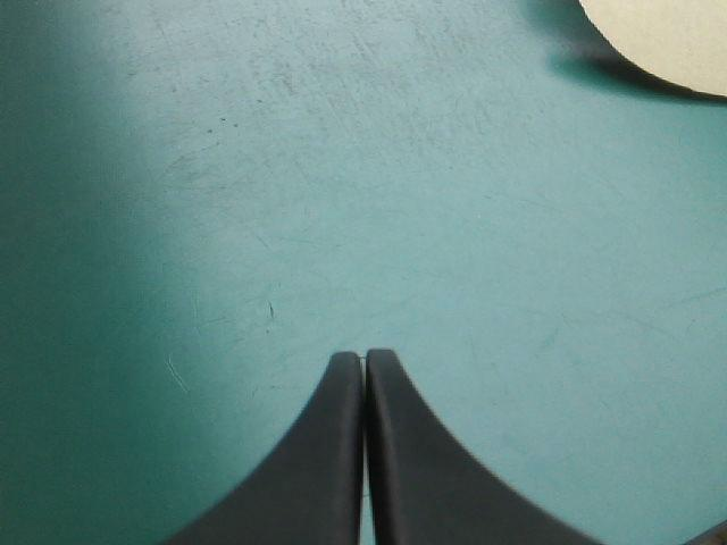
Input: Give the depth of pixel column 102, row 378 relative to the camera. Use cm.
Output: 26.0 cm
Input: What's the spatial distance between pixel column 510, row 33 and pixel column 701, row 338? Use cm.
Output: 25.5 cm
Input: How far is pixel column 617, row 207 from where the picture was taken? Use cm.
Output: 33.3 cm
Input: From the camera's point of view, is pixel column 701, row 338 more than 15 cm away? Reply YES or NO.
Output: YES
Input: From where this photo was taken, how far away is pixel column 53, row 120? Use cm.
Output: 34.6 cm
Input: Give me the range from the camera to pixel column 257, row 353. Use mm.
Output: 271 mm
